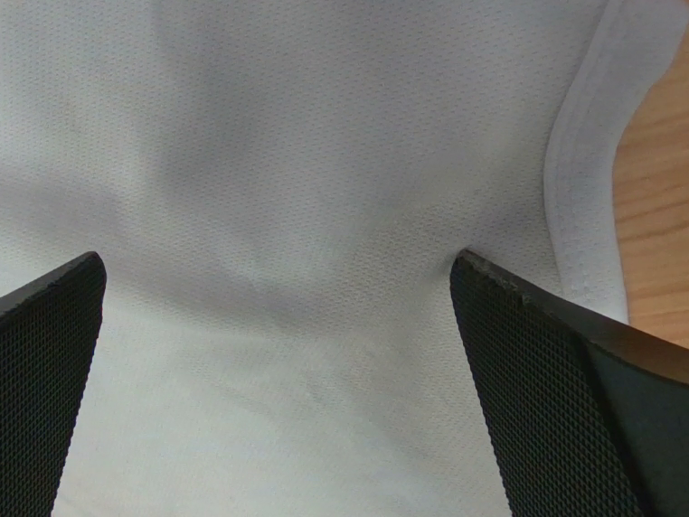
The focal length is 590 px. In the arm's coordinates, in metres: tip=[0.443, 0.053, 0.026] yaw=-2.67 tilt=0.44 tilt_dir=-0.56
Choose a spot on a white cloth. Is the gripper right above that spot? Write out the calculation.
White cloth: at (273, 79)
Where the gripper would land: (291, 232)
Error right in the picture ≈ -0.004 m
Error up in the picture ≈ 0.043 m
Picture right, in the arm's axes = (cos(yaw), sin(yaw)) = (cos(-2.67), sin(-2.67)) = (-0.891, -0.454)
Picture up, in the arm's axes = (-sin(yaw), cos(yaw)) = (0.454, -0.891)
Move = error right × picture right + error up × picture up = -0.004 × (-0.891, -0.454) + 0.043 × (0.454, -0.891) = (0.023, -0.036) m
Target = tip + move = (0.443, 0.053) + (0.023, -0.036) = (0.466, 0.017) m
Length of the move = √(0.023² + (-0.036)²) = 0.043 m
Lined up (within 0.02 m)? 0.043 ≥ 0.02, so no
